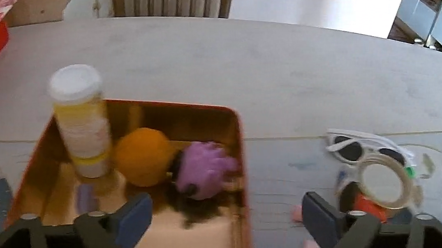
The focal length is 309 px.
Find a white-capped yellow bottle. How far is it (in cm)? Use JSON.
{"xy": [78, 121], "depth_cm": 22.9}
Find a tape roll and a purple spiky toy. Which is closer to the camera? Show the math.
Tape roll: pixel (383, 183), depth ≈ 30.2 cm
Purple spiky toy: pixel (204, 170), depth ≈ 25.5 cm
Depths: 25.5 < 30.2
Answer: purple spiky toy
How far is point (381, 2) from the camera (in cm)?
124.8
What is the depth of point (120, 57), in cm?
44.3
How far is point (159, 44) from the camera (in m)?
0.478
